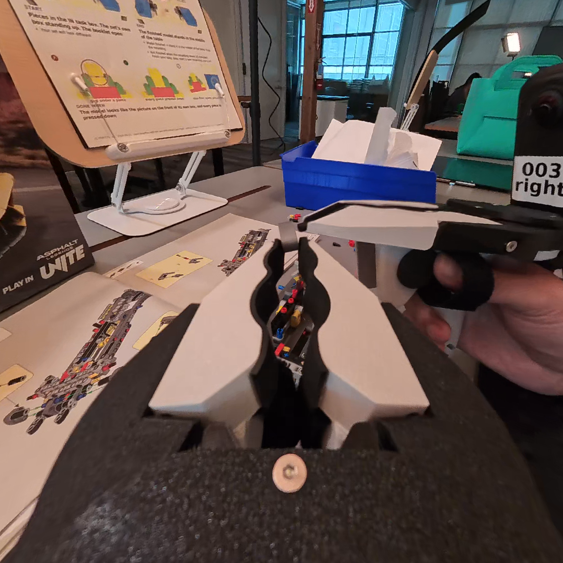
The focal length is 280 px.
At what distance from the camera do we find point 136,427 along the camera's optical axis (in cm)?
6.2

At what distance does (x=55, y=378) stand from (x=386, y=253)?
0.891ft

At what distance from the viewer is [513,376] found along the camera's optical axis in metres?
0.191

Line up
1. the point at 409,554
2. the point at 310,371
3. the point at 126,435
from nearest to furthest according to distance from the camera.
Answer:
the point at 409,554
the point at 126,435
the point at 310,371

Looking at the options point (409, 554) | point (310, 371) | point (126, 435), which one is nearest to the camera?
point (409, 554)

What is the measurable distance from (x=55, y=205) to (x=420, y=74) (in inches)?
59.57

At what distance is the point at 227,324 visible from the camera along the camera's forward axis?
0.088 metres

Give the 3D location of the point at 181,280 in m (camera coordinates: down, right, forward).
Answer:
(-0.002, -0.124, 0.356)

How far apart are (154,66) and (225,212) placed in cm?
24.4

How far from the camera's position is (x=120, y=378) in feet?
0.239

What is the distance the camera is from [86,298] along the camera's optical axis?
311 mm

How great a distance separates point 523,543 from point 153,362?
0.082 m

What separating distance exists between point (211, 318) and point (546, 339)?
0.192 metres

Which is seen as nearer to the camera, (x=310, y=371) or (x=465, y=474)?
(x=465, y=474)

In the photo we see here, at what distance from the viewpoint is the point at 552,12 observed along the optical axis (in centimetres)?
456.4

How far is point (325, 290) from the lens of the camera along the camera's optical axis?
0.101 metres

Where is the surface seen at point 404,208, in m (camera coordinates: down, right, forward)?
(-0.046, 0.078, 0.170)

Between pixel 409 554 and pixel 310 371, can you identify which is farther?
pixel 310 371

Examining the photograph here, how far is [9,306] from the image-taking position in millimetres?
317

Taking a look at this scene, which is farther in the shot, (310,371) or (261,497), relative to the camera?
(310,371)

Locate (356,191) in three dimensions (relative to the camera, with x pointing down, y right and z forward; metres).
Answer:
(-0.168, 0.140, 0.510)

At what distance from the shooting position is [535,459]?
16.7cm

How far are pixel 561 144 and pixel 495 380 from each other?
17.3cm
